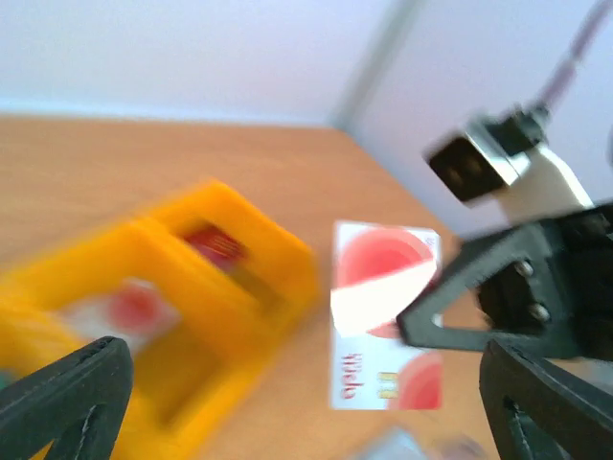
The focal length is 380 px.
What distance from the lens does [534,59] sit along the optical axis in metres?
0.69

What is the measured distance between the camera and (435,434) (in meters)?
0.40

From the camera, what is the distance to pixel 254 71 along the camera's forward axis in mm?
687

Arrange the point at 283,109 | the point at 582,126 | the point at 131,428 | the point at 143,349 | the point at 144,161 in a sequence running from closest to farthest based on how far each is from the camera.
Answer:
the point at 131,428 → the point at 143,349 → the point at 144,161 → the point at 582,126 → the point at 283,109

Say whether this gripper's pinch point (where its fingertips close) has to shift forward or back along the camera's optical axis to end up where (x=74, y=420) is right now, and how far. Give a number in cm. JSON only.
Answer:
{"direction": "back", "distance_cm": 2.2}

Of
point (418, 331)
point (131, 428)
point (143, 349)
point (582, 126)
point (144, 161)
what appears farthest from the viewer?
point (582, 126)

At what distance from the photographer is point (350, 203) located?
2.275ft

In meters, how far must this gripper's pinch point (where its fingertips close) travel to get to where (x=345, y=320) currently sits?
0.09

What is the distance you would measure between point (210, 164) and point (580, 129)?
64.0 cm

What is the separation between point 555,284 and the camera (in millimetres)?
178

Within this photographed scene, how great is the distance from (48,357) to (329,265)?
1.171 feet

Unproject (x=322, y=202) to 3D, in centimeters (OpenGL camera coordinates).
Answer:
(3.3, 4.3, -65.4)

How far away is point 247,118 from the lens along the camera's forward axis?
75.5 centimetres

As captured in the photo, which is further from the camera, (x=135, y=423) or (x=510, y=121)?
(x=135, y=423)

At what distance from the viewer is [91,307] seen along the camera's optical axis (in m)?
0.32

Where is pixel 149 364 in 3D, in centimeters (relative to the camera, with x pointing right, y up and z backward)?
(-13.5, -12.1, -32.8)

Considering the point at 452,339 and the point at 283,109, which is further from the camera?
the point at 283,109

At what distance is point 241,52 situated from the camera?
25.45 inches

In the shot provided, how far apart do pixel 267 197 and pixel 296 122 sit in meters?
0.31

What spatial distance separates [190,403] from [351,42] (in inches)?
28.65

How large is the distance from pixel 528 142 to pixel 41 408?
8.58 inches

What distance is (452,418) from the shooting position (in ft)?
1.38

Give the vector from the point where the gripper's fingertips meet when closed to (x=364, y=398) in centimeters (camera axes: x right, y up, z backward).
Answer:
(2.7, -4.5, -7.6)

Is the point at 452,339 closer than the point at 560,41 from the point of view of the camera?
Yes

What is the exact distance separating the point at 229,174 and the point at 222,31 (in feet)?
0.76

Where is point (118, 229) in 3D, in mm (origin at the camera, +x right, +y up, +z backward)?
(-163, -2, -329)

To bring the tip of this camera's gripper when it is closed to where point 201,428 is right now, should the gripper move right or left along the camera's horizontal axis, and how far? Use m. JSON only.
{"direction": "left", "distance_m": 0.076}
